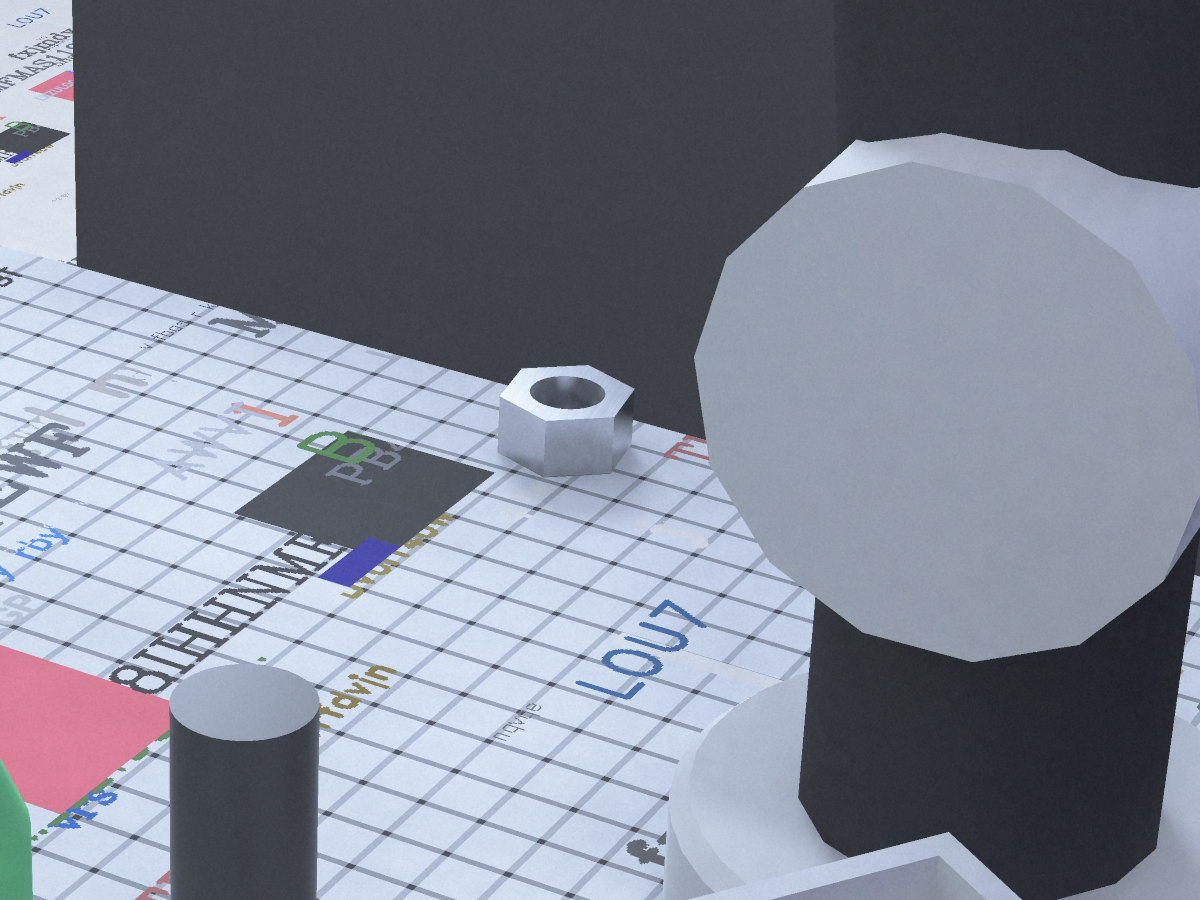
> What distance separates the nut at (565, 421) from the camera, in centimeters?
95.6 cm
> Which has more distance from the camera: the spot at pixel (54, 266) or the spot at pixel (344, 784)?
The spot at pixel (54, 266)
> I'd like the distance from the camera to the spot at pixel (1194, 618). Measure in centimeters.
91.1 cm
